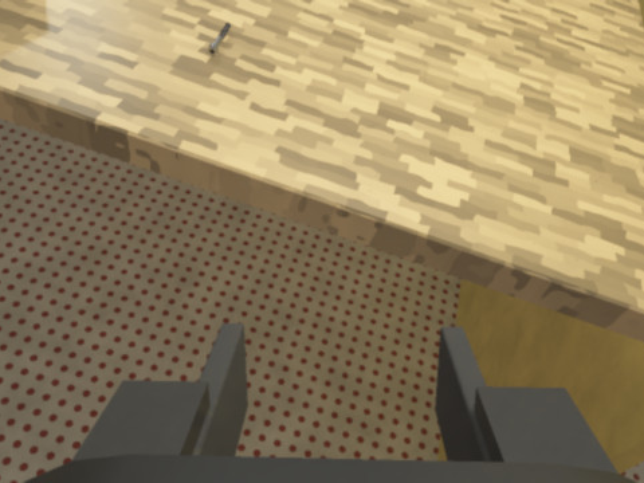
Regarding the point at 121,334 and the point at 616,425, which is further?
the point at 121,334

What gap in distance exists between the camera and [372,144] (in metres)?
0.433

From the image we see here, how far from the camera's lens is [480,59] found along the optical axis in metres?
0.538

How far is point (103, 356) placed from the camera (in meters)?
0.967

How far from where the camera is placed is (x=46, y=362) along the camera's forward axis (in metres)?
0.940

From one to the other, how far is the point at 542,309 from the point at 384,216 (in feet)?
1.497

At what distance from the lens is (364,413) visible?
100.1cm

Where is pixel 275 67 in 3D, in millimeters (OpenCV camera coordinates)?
(-36, -135, 466)

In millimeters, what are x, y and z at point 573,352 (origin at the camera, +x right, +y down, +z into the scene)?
(269, 118, 643)

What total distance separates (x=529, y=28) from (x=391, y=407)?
65.6cm

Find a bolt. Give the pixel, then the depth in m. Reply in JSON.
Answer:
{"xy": [219, 39], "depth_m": 0.462}

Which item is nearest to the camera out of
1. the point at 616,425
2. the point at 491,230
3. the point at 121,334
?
the point at 491,230

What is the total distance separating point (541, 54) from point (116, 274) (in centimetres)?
79.4

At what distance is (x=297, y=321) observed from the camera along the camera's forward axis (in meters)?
1.085

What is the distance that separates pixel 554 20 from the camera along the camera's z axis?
616 millimetres

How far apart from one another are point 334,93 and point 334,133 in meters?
0.047

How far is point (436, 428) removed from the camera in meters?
1.013
